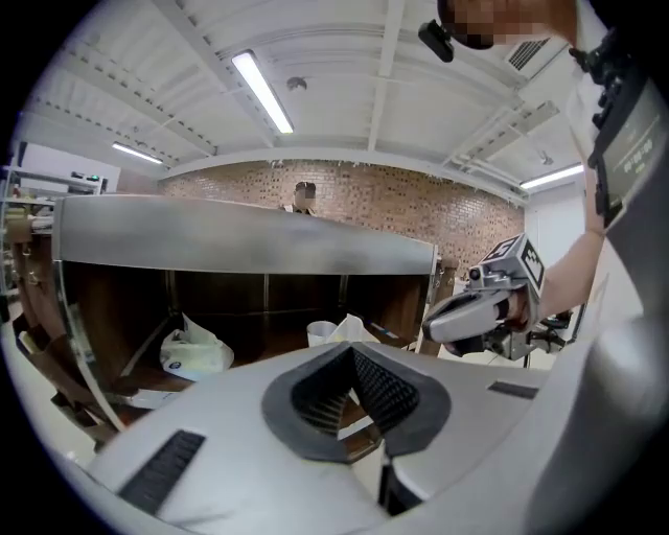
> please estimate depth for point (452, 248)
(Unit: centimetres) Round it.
237 centimetres
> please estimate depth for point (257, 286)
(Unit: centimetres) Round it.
55 centimetres
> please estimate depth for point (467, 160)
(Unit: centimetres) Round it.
180 centimetres
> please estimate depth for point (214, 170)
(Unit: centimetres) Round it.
206 centimetres
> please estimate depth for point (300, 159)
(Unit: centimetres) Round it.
214 centimetres
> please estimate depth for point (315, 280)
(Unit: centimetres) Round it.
67 centimetres
